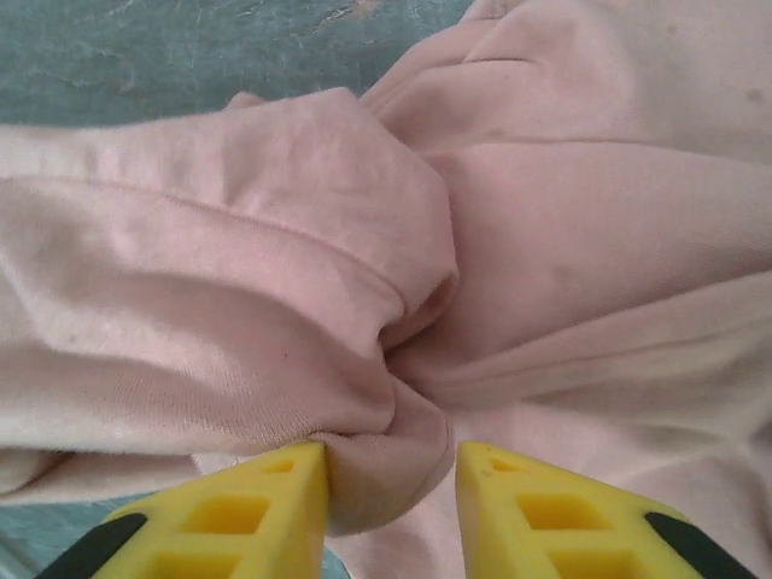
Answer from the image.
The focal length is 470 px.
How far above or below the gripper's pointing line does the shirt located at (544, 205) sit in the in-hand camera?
Up: 3.5 centimeters
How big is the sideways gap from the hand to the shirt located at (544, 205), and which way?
Right: 4.3 centimeters
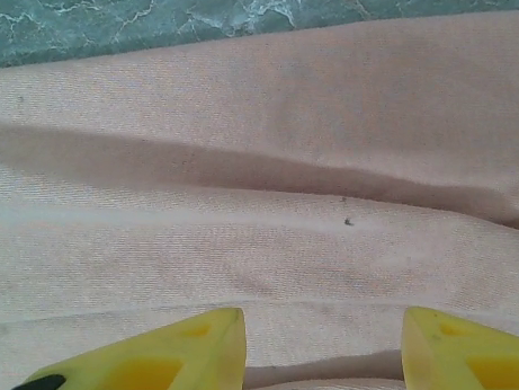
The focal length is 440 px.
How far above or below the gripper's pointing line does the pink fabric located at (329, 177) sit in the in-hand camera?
Up: 0.6 centimeters
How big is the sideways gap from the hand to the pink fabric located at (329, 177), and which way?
Right: 0.2 centimeters
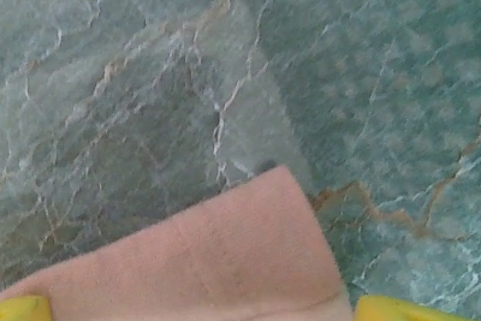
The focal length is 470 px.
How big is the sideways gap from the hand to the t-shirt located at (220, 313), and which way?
Right: 0.4 centimeters
